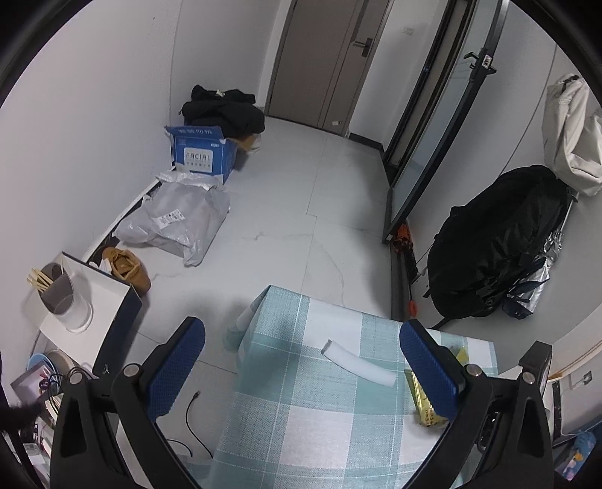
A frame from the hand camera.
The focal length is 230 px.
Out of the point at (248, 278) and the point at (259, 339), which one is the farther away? point at (248, 278)
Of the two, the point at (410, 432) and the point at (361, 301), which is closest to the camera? point at (410, 432)
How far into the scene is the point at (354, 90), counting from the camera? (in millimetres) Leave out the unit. 1606
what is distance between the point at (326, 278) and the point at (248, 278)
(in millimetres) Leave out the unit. 278
